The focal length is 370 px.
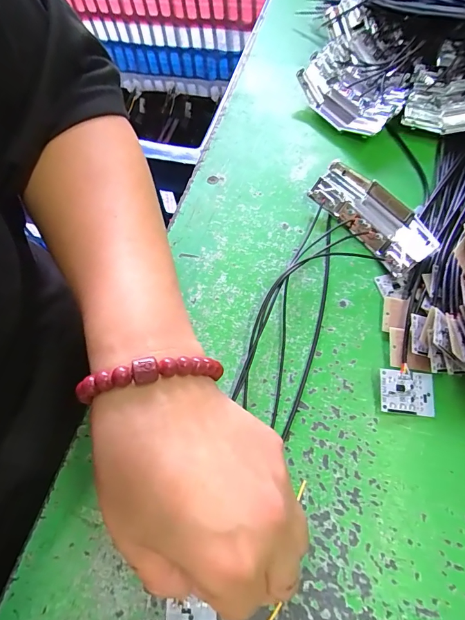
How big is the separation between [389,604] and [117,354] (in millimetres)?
177

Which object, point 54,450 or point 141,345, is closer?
point 141,345

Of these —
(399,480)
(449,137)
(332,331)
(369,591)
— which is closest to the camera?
(369,591)

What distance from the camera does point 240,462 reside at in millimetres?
150

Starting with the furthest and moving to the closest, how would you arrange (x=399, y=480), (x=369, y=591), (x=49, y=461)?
(x=49, y=461) → (x=399, y=480) → (x=369, y=591)

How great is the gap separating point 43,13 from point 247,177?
17.0cm

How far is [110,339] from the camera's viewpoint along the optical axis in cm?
15.6

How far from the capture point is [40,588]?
189 millimetres

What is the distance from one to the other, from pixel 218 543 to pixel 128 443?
1.89 inches

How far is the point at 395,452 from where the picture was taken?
0.21m

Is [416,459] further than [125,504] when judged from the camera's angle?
Yes

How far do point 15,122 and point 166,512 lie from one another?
196 millimetres

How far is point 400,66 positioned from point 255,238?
0.20m

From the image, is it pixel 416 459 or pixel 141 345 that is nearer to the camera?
pixel 141 345

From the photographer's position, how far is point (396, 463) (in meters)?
0.20

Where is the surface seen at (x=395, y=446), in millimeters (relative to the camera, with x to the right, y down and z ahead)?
(92, 78, 208)

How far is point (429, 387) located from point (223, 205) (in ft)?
0.65

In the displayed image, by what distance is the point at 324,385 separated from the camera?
0.744 ft

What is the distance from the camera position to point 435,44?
0.31 m

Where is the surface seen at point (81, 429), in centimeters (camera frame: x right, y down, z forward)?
(-9.2, 7.3, 22.4)

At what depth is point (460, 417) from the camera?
0.702 feet

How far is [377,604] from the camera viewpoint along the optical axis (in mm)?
178

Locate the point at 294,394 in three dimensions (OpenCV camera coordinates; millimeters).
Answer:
(38, 52, 226)
